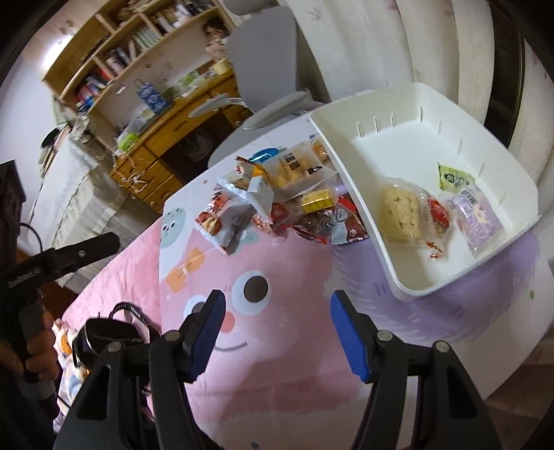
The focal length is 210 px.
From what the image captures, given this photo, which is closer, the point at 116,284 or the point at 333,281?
the point at 333,281

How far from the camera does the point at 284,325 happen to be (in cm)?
26.1

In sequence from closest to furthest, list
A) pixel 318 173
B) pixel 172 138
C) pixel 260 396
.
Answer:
pixel 260 396, pixel 318 173, pixel 172 138

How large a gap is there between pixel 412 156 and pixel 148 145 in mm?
1315

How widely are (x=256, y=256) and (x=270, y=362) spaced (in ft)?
0.529

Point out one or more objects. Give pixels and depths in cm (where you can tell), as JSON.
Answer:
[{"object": "red candy", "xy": [438, 215], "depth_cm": 19.3}, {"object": "bin", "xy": [346, 149], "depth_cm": 35.1}, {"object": "green sachet", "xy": [454, 178], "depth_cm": 22.2}, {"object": "pale cookie pack", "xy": [402, 211], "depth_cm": 22.9}, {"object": "purple packet", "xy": [476, 218]}]

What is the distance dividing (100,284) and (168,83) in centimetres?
145.2

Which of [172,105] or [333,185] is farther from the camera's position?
[172,105]

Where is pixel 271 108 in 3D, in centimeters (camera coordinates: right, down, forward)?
(-1.7, -36.0, 51.2)

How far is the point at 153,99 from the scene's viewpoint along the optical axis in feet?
3.483

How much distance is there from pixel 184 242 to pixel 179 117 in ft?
3.128

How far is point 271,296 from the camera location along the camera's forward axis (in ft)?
0.946

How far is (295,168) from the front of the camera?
31.8 cm

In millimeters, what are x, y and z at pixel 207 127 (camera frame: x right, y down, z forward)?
(-550, -859, 1422)

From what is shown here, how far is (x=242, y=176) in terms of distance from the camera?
1.142 ft

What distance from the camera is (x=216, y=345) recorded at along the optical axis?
0.286 m

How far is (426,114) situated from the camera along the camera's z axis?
0.942ft

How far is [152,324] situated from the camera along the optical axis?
0.531m
